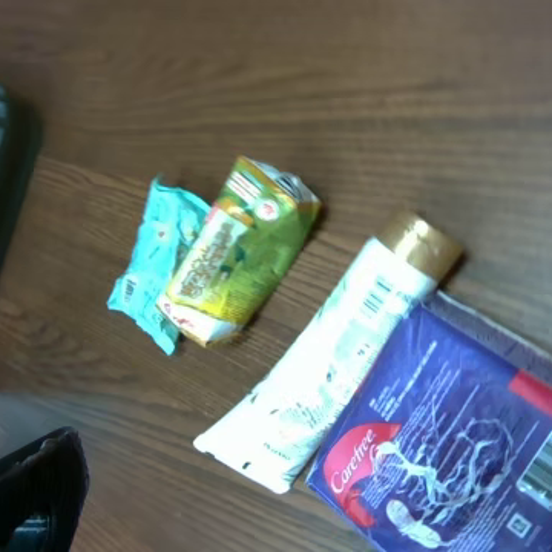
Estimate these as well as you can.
Tip to tip, the green packet @ x=261, y=216 measures about 5.1 inches.
